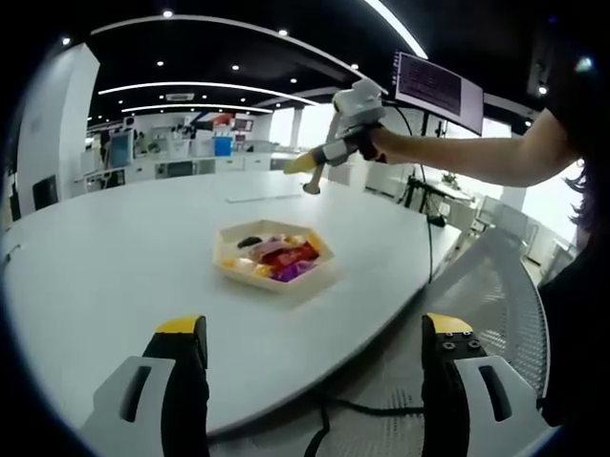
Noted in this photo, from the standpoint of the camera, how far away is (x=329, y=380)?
173mm

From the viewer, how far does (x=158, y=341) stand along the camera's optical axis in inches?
2.52

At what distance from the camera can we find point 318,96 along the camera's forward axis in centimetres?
492.5

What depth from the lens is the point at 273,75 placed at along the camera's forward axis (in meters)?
3.842

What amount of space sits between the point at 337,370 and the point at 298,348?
0.052 m

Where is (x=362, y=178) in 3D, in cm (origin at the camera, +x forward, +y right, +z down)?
(442.6, 132.3, -115.9)

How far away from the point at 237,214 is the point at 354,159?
4072mm

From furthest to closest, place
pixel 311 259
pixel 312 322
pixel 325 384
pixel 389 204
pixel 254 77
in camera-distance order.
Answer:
pixel 254 77, pixel 389 204, pixel 311 259, pixel 312 322, pixel 325 384

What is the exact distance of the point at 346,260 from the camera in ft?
1.282

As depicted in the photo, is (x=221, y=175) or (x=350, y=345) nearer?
(x=350, y=345)

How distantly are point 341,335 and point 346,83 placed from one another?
5.166 metres

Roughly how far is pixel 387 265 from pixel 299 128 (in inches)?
229.29

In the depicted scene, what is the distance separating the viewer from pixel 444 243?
541mm

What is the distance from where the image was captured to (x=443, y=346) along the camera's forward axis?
0.214 ft

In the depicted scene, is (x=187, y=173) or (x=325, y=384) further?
(x=187, y=173)

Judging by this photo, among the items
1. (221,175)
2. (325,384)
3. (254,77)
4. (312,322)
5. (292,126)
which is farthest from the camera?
(292,126)

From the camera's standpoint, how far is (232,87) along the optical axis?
4.470 meters

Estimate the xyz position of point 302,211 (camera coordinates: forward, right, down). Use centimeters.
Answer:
(62.9, -0.7, -5.2)

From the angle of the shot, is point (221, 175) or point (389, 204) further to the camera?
point (221, 175)

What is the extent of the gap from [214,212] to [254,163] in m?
2.229

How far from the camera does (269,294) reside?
27.5 cm

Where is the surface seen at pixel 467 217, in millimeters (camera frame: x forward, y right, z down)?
(1775, 1859, -135)

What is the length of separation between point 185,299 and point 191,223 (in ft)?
0.902
